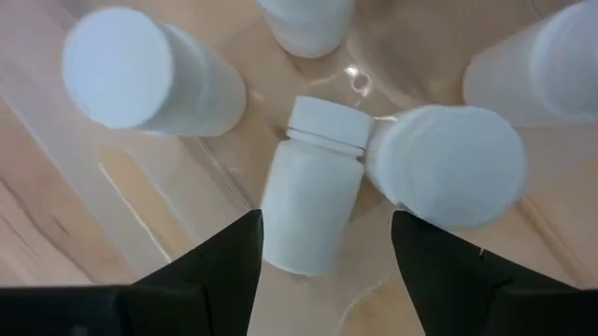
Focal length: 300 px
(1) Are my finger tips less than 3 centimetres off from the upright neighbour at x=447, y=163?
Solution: no
